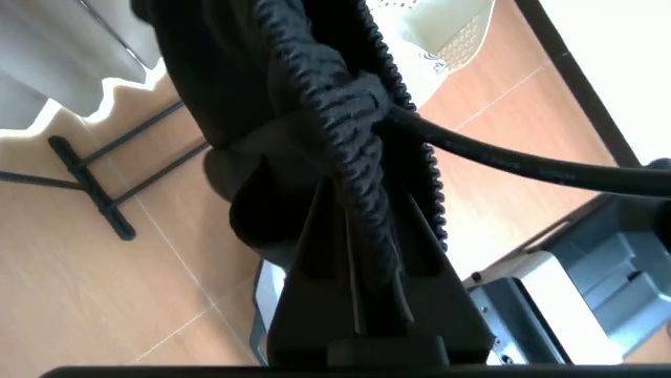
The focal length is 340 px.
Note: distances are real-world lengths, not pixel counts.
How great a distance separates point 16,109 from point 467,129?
1.440 meters

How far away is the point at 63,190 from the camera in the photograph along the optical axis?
1077 mm

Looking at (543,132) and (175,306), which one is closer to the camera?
(175,306)

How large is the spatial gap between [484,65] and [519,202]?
543 mm

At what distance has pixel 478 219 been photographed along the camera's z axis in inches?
50.34

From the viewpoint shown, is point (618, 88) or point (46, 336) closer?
point (46, 336)

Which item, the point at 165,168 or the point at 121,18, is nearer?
the point at 121,18

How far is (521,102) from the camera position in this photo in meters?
1.333

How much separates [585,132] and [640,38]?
14.04 inches

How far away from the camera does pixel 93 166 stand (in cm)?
110.2

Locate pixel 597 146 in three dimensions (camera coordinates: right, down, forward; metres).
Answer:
(1.065, -0.170, 1.370)

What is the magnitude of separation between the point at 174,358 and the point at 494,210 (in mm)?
1205

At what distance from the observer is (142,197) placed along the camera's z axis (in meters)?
1.104

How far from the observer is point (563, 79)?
1364mm

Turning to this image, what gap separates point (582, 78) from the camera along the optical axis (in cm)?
135.2

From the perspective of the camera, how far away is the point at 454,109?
1.290 meters

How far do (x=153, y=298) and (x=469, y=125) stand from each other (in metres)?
1.241

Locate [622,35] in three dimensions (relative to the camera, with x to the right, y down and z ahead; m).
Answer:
(1.009, -0.534, 1.187)

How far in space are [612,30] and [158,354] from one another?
1.859 meters

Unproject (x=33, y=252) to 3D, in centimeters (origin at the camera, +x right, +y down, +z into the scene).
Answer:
(-91.4, 19.5, 104.0)

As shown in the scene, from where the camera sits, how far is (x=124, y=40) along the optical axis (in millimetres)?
932
